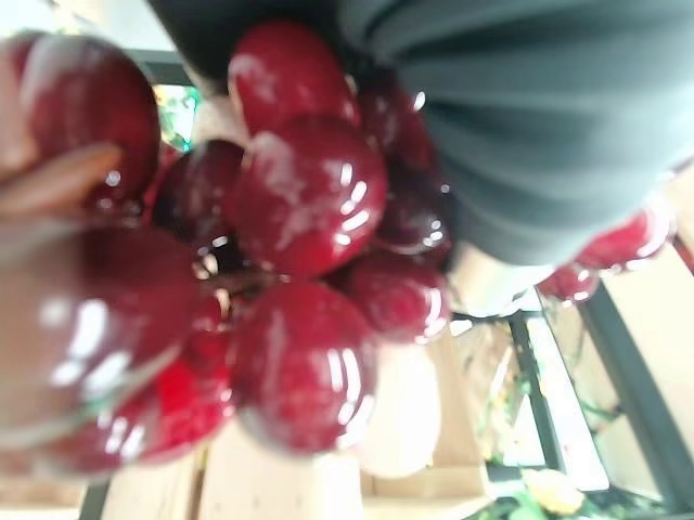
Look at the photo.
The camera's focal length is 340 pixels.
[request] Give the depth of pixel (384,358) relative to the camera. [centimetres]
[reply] 8.3 cm
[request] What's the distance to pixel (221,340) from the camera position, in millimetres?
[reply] 68 mm
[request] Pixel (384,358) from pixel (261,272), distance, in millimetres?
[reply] 35 mm
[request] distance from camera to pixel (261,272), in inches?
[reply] 2.9 in
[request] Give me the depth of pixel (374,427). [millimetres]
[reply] 86 mm
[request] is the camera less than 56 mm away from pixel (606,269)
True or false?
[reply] false
